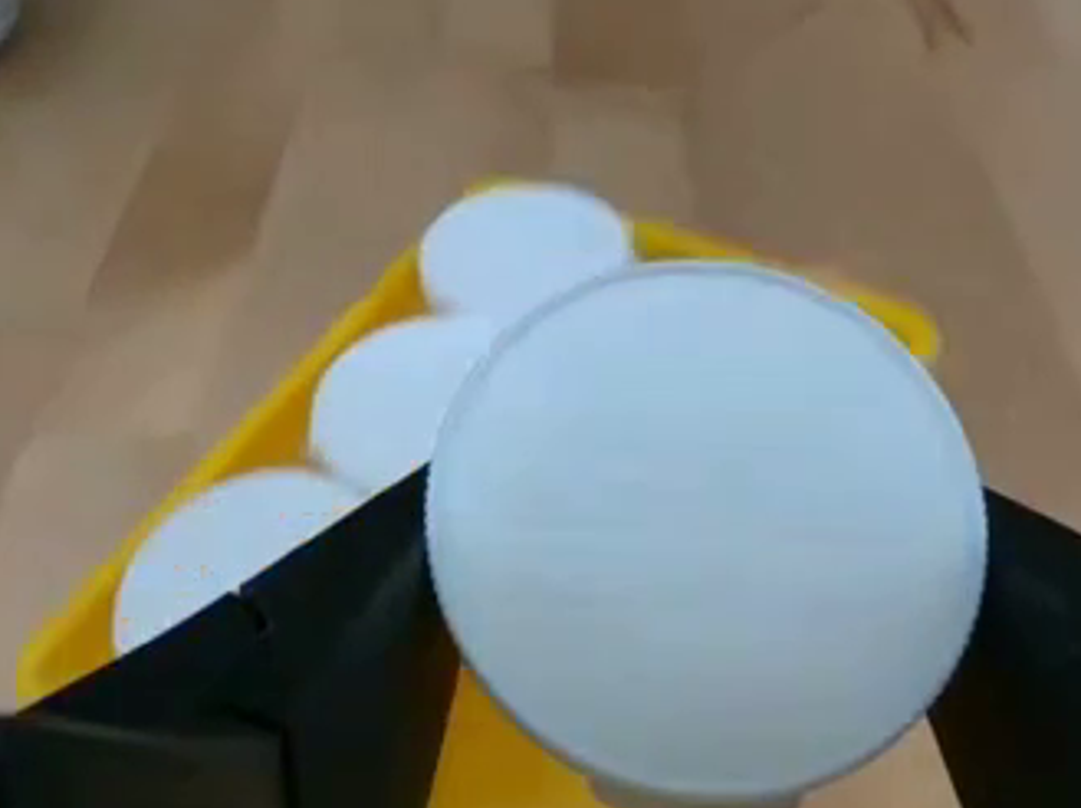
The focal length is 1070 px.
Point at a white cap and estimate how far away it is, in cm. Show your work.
Location: (708, 517)
Edges: (508, 332), (903, 727)
Size in the image = sqrt((903 - 508)^2 + (727 - 332)^2) = 559 px
True size ≈ 4.2 cm
Depth = focal length * true size / size in the image = 1070 * 4.2 / 559 = 8.0 cm
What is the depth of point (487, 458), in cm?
8.5
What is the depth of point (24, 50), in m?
0.412
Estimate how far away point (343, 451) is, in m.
0.178
